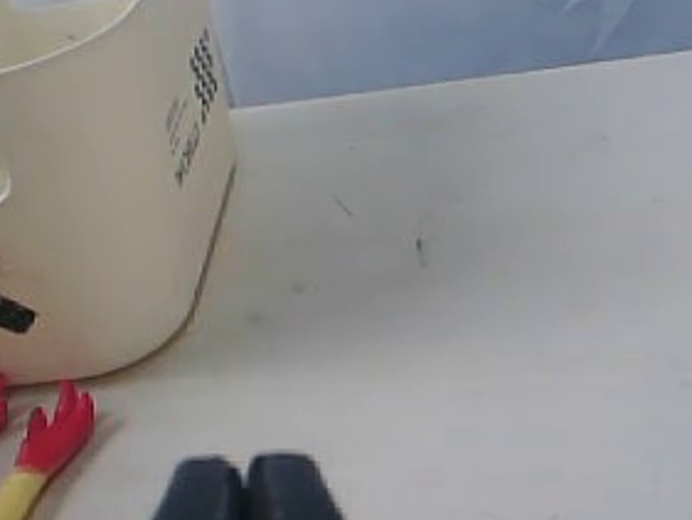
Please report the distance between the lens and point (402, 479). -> Approx. 41.5 cm.
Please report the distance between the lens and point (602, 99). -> Approx. 62.7 cm.
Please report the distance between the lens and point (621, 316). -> Approx. 47.2 cm.
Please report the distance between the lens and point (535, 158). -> Approx. 58.8 cm.
